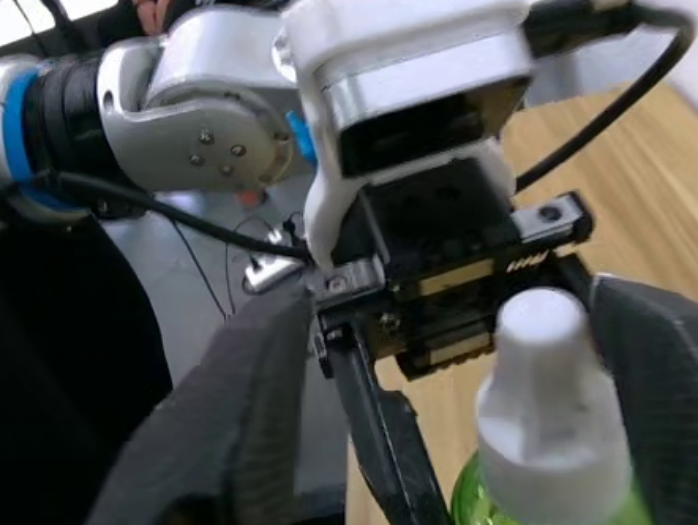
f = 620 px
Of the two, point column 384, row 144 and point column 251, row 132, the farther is point column 251, row 132.
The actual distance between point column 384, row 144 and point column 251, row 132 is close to 0.10 m.
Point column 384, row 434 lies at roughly 0.13 m from the camera.
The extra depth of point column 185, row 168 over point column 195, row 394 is 0.16 m.
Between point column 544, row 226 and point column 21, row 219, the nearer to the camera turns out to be point column 544, row 226.
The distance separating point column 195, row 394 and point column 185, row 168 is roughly 0.18 m.
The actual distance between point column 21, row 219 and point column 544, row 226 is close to 0.23 m.
